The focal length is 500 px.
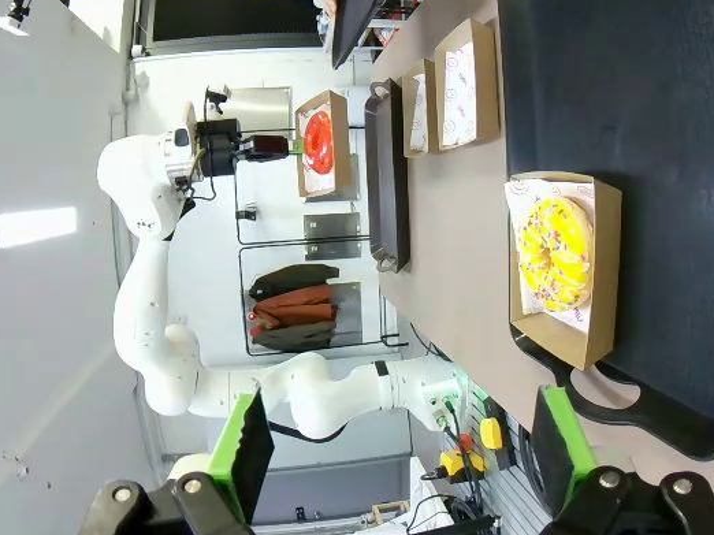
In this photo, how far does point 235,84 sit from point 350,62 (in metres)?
1.123

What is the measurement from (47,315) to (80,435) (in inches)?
35.83

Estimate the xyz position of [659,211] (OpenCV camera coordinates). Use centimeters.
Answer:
(20.5, -3.8, 29.1)

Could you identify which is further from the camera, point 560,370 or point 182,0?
point 182,0

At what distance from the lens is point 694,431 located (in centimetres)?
25.0

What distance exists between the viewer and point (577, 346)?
0.367 metres

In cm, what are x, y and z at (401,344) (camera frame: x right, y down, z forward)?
(40.9, 71.3, 455.9)

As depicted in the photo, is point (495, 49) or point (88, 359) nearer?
point (495, 49)

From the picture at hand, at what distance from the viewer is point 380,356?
4.569m

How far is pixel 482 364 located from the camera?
0.646 metres

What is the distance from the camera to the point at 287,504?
15.408 ft

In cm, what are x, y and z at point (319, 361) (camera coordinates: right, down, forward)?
(-9.0, 22.1, 114.9)

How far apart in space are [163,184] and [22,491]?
2648 millimetres

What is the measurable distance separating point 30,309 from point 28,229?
50.0cm

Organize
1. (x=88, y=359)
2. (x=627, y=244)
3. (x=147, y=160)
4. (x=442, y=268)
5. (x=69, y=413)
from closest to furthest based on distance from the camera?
(x=627, y=244) < (x=147, y=160) < (x=442, y=268) < (x=69, y=413) < (x=88, y=359)

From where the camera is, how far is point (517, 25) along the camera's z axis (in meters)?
0.430

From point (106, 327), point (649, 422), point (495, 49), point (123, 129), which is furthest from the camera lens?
point (123, 129)

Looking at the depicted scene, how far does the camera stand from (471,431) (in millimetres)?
1018

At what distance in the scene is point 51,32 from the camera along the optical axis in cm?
273.0

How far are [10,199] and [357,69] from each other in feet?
10.773

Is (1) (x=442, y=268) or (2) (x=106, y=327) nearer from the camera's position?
(1) (x=442, y=268)

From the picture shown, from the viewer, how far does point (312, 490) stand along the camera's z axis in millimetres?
4684

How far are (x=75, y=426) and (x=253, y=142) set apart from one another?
3246 mm
